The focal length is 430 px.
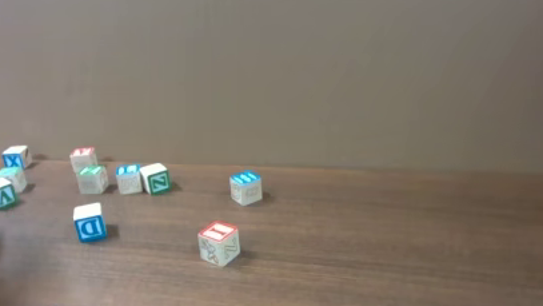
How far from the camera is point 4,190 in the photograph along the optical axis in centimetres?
56.7

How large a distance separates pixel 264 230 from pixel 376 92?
9.68 inches

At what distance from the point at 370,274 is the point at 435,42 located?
1.022 feet

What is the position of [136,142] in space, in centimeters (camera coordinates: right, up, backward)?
(-21.4, 1.6, -68.7)

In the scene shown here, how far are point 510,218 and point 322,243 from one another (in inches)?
8.58

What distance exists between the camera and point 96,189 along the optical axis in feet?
1.933

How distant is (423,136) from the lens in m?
0.597

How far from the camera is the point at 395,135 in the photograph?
60.3cm

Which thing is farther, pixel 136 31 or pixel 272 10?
pixel 136 31

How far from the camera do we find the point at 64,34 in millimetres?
636

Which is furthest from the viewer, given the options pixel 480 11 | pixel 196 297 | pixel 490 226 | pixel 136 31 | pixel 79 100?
pixel 79 100

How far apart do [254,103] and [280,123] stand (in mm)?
48

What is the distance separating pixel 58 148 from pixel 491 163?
671mm

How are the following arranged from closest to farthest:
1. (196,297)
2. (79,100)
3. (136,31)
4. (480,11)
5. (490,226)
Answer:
(196,297) → (490,226) → (480,11) → (136,31) → (79,100)

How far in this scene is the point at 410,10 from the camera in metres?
0.540

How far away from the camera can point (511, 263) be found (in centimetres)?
40.6

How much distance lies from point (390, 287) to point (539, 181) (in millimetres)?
315

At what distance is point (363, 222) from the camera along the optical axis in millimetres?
491

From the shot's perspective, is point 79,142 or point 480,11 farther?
point 79,142

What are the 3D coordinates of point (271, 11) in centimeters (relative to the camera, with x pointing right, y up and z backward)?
(0.0, 18.2, -57.1)

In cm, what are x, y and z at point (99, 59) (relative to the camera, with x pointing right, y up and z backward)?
(-25.3, 13.7, -64.2)

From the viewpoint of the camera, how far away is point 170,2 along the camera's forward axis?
59.1 centimetres
